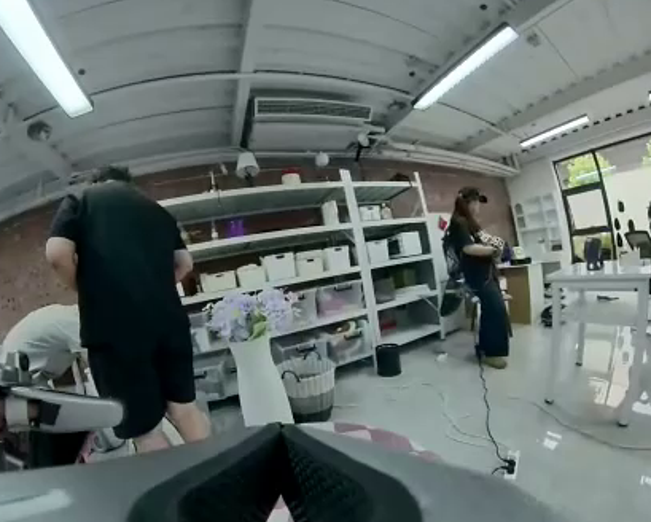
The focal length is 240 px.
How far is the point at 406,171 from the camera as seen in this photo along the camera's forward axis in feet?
11.878

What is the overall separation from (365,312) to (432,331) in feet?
3.120

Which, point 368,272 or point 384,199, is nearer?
point 368,272

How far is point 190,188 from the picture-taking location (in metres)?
2.388

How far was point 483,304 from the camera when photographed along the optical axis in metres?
1.890

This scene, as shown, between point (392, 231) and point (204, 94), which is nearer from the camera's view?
point (204, 94)

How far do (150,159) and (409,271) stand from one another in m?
3.150

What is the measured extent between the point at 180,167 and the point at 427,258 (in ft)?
9.589

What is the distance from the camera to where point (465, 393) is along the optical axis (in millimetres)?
1461

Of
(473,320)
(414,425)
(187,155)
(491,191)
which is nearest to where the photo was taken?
(414,425)

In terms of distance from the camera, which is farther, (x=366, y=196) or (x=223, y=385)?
(x=366, y=196)

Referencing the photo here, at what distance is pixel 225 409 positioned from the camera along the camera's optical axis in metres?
1.635

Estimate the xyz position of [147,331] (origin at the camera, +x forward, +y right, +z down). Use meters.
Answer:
(0.674, -0.620, 0.229)

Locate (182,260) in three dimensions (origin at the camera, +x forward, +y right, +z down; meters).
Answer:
(1.021, -0.670, -0.024)

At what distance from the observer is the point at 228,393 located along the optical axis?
1.619m

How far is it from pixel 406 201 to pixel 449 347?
194.9cm

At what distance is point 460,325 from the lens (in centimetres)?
287.9

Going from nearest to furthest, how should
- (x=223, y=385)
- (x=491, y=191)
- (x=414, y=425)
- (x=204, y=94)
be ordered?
1. (x=414, y=425)
2. (x=223, y=385)
3. (x=204, y=94)
4. (x=491, y=191)

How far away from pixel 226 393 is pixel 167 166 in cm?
244.0

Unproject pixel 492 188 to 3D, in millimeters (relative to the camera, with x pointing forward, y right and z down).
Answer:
(4562, 3365, -1543)

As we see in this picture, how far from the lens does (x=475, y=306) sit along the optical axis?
9.496 feet

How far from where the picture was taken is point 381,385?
1814 mm

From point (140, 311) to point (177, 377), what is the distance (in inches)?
12.59
